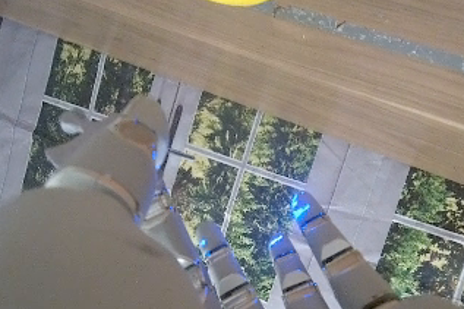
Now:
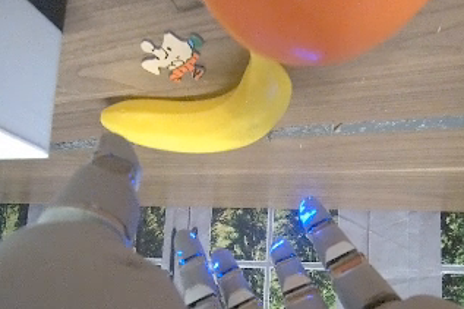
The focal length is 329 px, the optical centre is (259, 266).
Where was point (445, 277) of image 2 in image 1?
[394, 225]
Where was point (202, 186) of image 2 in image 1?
[199, 58]
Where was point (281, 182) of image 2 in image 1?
[278, 80]
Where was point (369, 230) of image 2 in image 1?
[344, 163]
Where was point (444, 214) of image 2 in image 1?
[412, 169]
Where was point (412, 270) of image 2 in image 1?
[368, 210]
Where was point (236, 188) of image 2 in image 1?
[233, 73]
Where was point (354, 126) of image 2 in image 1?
[356, 30]
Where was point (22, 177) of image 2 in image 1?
out of view
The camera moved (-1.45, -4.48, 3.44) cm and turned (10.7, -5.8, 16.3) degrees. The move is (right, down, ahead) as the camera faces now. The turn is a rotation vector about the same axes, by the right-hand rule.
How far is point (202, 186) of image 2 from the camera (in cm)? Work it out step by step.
Same point in image 1: (199, 58)
Lens distortion: small, but non-square pixels can throw off triangulation
Estimated depth ~ 48.0 cm
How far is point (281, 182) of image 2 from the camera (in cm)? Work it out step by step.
Same point in image 1: (278, 80)
Lens distortion: small, but non-square pixels can throw off triangulation
Estimated depth ~ 42.5 cm
